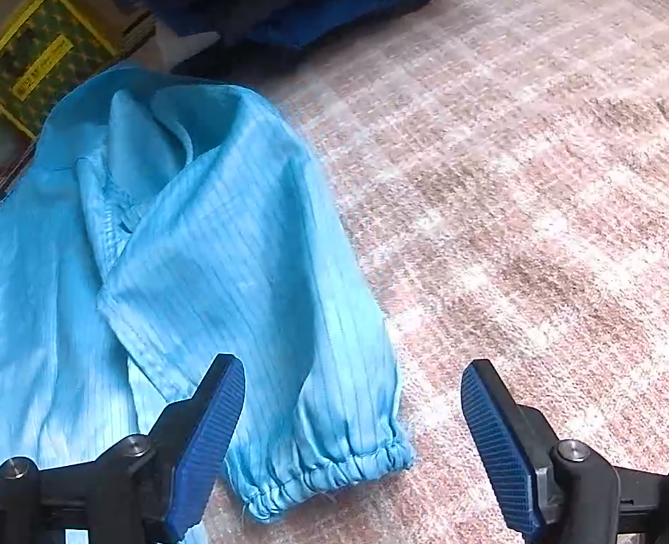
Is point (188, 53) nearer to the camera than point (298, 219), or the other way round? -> point (298, 219)
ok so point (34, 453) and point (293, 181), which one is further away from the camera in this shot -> point (34, 453)
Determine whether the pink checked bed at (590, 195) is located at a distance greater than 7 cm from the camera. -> yep
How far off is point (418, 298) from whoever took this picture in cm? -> 18.9 cm
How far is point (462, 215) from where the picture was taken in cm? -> 19.7 cm
